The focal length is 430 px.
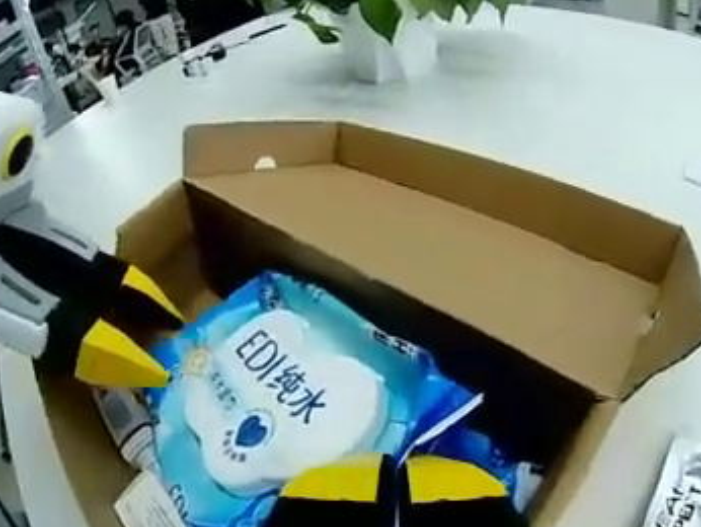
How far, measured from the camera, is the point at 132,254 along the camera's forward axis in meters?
0.274

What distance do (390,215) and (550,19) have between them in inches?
29.94

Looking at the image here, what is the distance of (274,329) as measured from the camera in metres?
0.192

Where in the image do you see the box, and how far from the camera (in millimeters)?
(434,244), 221 millimeters

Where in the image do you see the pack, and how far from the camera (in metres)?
[274, 396], 0.160 metres

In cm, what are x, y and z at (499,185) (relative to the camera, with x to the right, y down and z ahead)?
(10.1, -5.4, 27.5)

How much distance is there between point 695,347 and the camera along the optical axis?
0.293ft

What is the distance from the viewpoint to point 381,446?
0.125 meters

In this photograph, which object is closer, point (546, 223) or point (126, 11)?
point (546, 223)

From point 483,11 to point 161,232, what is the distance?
89.0cm

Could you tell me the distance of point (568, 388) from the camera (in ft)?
0.390

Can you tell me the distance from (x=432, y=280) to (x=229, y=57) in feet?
3.506

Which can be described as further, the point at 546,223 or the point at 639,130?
the point at 639,130

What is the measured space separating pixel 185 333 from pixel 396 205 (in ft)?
0.509

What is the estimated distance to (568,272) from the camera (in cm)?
20.9

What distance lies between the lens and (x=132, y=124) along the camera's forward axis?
2.692 ft

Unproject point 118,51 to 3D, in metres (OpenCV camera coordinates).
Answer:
(-2.888, -2.546, 4.191)

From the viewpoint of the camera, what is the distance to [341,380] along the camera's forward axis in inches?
5.95

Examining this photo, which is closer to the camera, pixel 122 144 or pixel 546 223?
pixel 546 223
